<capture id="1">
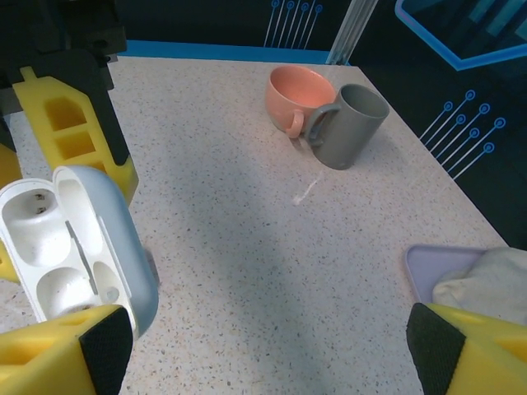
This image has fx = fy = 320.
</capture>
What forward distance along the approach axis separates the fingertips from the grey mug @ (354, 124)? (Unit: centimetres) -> 39.8
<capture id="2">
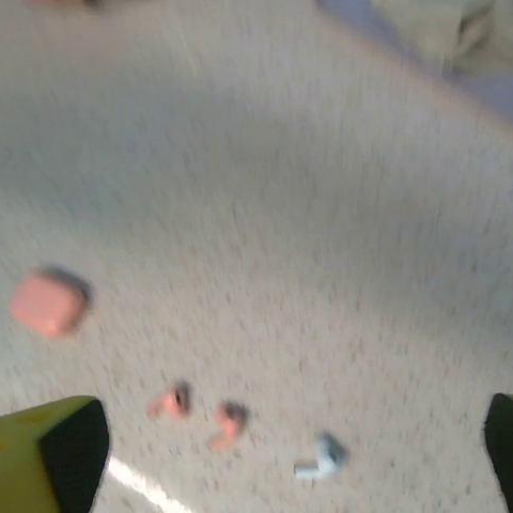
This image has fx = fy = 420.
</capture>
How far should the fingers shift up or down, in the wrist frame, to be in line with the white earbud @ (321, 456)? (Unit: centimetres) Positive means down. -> +16.2
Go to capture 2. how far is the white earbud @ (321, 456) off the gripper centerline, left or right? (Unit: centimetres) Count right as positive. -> +1.8
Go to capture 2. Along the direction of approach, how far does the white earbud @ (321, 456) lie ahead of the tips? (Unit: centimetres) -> 11.9
